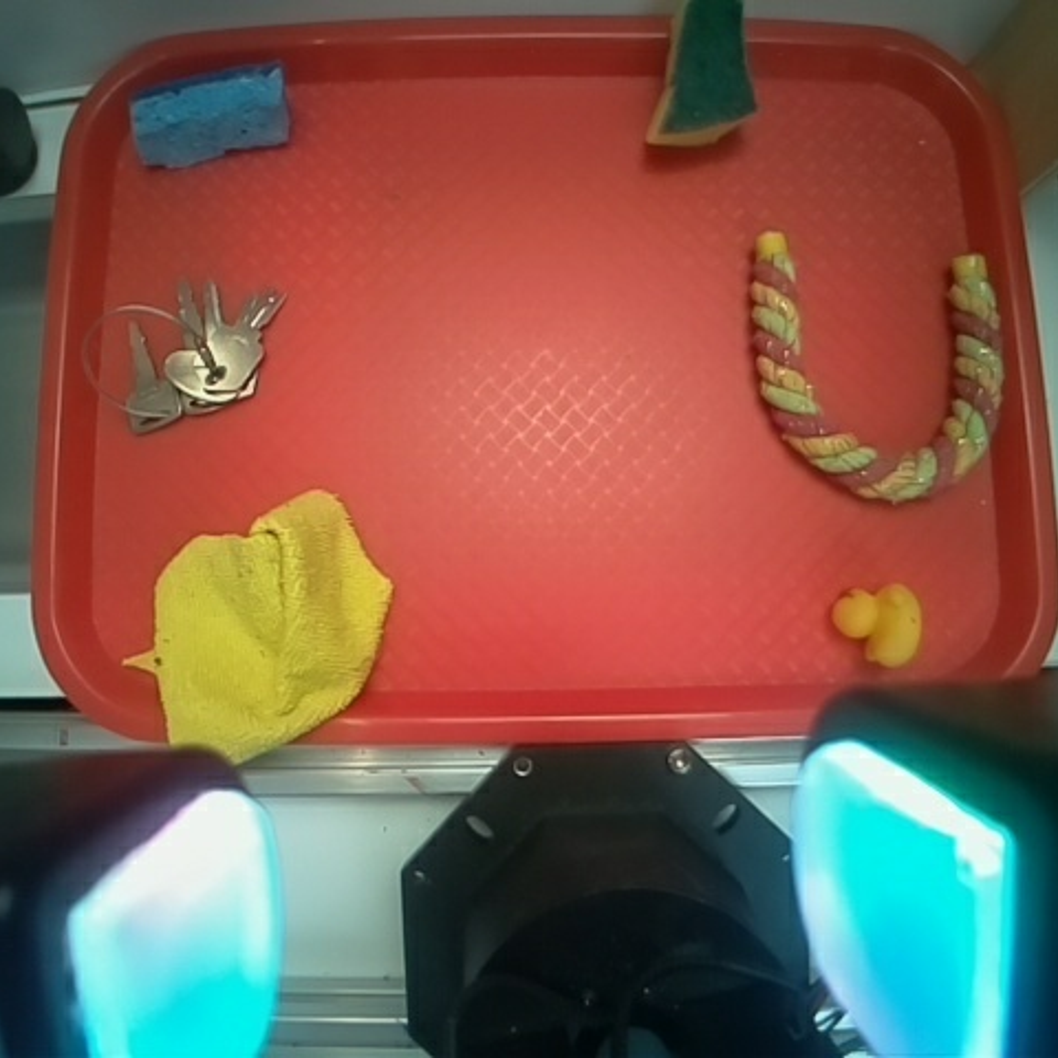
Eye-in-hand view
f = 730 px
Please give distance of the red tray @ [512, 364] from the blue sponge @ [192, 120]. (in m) 0.162 m
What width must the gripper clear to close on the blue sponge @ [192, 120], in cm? 3.1 cm
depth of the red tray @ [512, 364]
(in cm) 29.5 cm
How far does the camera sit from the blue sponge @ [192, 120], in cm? 28.0 cm
